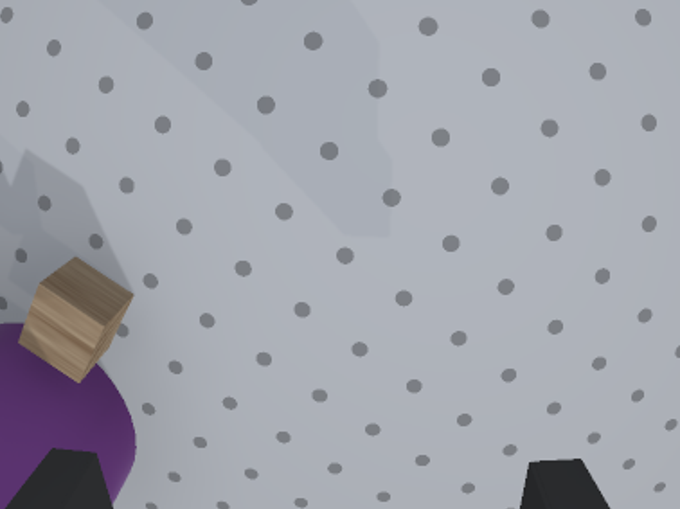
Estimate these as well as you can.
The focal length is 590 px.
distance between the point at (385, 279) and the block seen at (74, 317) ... 8 centimetres
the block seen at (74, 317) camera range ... 14 centimetres
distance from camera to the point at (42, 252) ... 16 centimetres
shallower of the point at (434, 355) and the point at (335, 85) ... The point at (335, 85)
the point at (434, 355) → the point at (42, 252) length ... 12 centimetres
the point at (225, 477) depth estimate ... 18 centimetres
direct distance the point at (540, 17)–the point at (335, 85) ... 5 centimetres
